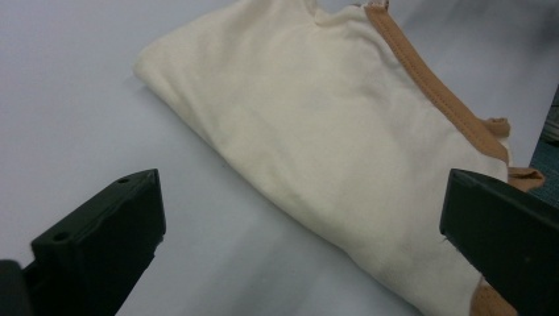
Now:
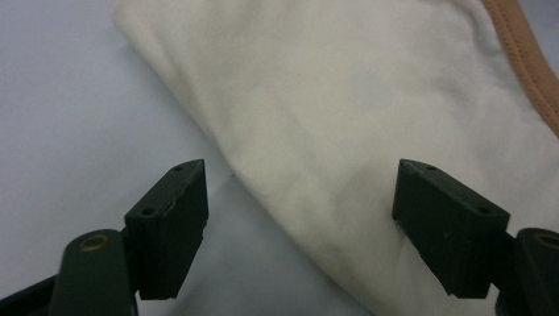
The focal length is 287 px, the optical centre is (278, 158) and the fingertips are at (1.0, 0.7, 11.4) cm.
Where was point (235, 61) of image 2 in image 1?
[219, 88]
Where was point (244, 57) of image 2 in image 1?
[225, 84]
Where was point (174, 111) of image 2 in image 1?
[179, 127]
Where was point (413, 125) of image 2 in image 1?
[348, 119]
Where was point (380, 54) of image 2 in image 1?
[321, 76]
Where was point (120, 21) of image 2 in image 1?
[139, 70]
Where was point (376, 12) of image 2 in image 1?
[316, 49]
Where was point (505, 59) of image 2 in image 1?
[403, 70]
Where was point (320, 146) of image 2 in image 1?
[282, 137]
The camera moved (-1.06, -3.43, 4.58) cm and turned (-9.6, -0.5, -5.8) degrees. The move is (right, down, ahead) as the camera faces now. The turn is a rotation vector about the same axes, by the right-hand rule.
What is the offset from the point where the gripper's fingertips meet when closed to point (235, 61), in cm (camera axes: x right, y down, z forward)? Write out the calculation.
In image 1: (219, 88)
Lens distortion: small
Corrected for the turn = (219, 88) rotated by (9.6, 0.5, 5.8) degrees = (229, 29)
Disparity in y = 29 - 61 = -32 px
Pixels from centre = 29 - 158 = -129 px
Depth = (focal length * move down - pixels from centre * move ahead) / disparity = (287 * (-3.43) - (-129) * 4.58) / (-32) = (-984.41 - (-590.82)) / (-32) = -393.59 / (-32) = 12.3 cm
Right of the camera = (x - centre x) * depth / focal length = (235 - 278) * 12.3 / 287 = -1.8 cm
Down from the camera = (y - centre y) * depth / focal length = (61 - 158) * 12.3 / 287 = -4.2 cm
Offset = (right, down, depth) - fingertips = (-1.8, -4.2, 12.3) - (1.0, 0.7, 11.4) = (-2.8, -4.9, 0.9) cm
Between the fingers? no
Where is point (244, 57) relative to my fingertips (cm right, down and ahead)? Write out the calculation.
In image 1: (225, 84)
Lens distortion: small
Corrected for the turn = (225, 84) rotated by (9.6, 0.5, 5.8) degrees = (235, 25)
Disparity in y = 25 - 57 = -32 px
Pixels from centre = 25 - 158 = -133 px
Depth = (focal length * move down - pixels from centre * move ahead) / disparity = (287 * (-3.43) - (-133) * 4.58) / (-32) = (-984.41 - (-609.14)) / (-32) = -375.27 / (-32) = 11.7 cm
Right of the camera = (x - centre x) * depth / focal length = (244 - 278) * 11.7 / 287 = -1.4 cm
Down from the camera = (y - centre y) * depth / focal length = (57 - 158) * 11.7 / 287 = -4.1 cm
Offset = (right, down, depth) - fingertips = (-1.4, -4.1, 11.7) - (1.0, 0.7, 11.4) = (-2.4, -4.8, 0.3) cm
Between the fingers? no
